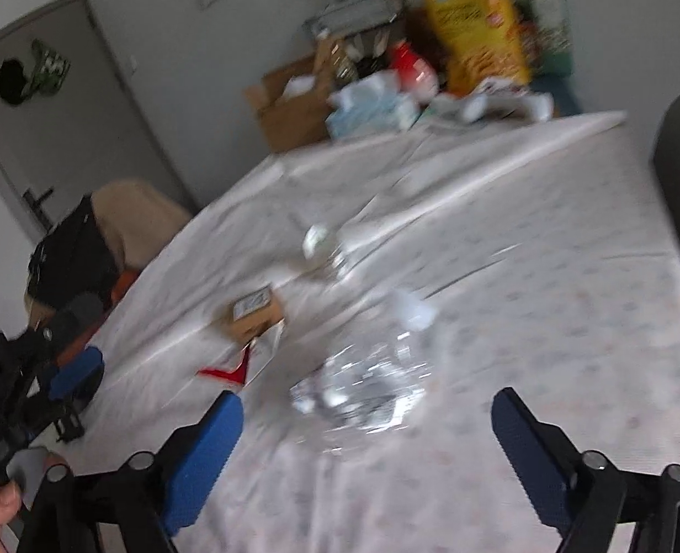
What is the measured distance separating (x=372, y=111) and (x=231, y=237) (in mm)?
300

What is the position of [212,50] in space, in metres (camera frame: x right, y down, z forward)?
(-0.521, -0.902, 1.067)

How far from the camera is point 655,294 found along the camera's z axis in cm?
16.3

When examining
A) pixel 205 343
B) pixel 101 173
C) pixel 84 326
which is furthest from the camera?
pixel 101 173

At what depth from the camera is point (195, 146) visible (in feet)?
4.938

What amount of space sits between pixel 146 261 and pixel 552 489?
29.58 inches

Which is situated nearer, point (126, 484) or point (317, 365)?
point (126, 484)

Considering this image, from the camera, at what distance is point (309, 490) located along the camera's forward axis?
0.171 meters

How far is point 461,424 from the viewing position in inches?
6.64

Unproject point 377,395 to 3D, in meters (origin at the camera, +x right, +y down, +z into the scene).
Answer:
(0.020, 0.066, 0.179)

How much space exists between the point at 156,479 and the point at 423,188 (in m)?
0.351

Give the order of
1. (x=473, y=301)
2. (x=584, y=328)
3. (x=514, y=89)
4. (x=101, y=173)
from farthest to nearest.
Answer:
(x=101, y=173)
(x=514, y=89)
(x=473, y=301)
(x=584, y=328)

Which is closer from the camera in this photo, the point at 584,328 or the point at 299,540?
the point at 299,540

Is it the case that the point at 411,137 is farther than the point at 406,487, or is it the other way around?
the point at 411,137

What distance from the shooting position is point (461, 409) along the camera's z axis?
176 millimetres

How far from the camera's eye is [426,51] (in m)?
0.728

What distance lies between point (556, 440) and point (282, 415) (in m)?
0.186

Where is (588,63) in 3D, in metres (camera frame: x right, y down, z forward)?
(0.616, -0.565, 0.565)

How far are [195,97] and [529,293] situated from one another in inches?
61.51

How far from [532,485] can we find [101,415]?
409 millimetres

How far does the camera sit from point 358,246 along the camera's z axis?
32.5 cm

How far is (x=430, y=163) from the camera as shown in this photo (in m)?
0.369

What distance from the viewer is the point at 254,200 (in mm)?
527
